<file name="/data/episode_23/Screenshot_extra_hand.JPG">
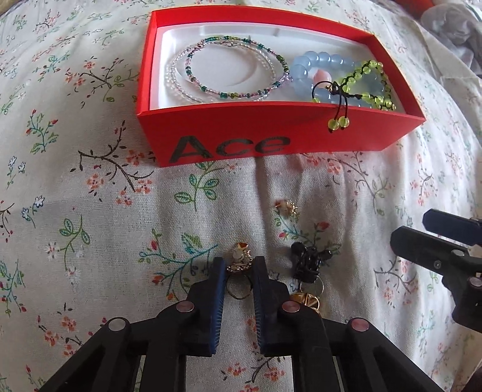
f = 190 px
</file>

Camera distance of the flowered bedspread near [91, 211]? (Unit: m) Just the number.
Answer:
0.108
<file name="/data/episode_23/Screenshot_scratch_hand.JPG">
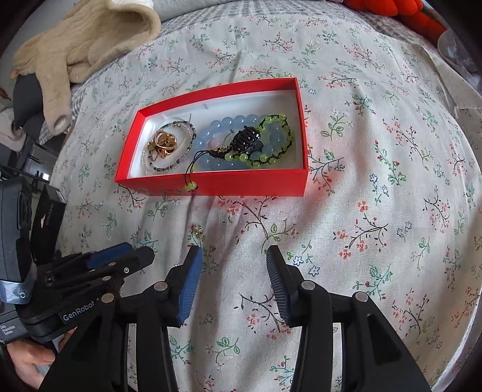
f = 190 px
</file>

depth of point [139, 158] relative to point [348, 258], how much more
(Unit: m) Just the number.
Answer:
0.049
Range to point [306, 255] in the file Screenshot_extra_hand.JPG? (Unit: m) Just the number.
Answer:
0.123
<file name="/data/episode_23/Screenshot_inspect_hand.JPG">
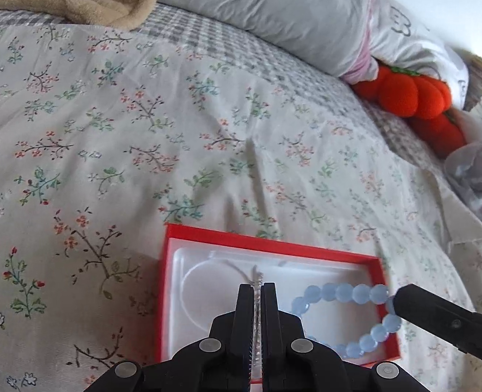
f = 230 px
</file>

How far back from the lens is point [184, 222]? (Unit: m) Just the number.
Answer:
0.223
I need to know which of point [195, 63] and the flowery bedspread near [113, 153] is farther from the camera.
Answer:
point [195, 63]
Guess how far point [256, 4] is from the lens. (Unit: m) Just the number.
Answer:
0.505
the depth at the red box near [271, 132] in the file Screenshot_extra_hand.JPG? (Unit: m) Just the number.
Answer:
0.111
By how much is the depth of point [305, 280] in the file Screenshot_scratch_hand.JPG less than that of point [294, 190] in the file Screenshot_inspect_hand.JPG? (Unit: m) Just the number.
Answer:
0.243
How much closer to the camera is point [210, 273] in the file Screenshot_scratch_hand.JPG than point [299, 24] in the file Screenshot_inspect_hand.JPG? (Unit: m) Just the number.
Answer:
0.367
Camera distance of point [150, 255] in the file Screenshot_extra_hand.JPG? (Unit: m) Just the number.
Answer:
0.114
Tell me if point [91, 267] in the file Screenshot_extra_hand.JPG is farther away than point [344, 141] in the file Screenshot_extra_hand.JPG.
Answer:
no
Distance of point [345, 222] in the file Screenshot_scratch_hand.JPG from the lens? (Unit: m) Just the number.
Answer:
0.142
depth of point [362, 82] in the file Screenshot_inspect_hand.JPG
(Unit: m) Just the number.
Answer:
0.688
